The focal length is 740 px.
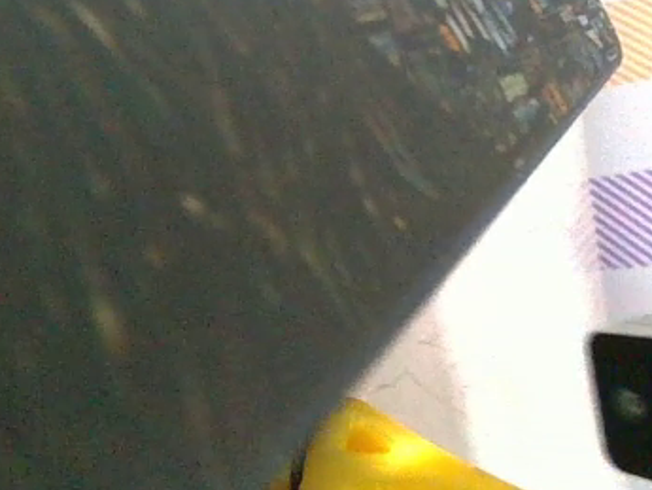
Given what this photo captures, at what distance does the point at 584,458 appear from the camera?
510mm

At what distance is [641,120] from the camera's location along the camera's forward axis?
0.714 metres

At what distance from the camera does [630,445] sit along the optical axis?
221 millimetres

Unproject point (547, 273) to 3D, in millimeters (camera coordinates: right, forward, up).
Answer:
(141, 493, -17)

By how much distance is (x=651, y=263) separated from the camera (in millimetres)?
694

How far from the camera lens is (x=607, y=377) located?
22.3 cm

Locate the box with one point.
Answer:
(44, 95)

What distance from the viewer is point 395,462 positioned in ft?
0.259

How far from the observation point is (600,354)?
0.734 feet

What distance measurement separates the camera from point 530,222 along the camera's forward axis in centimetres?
47.8
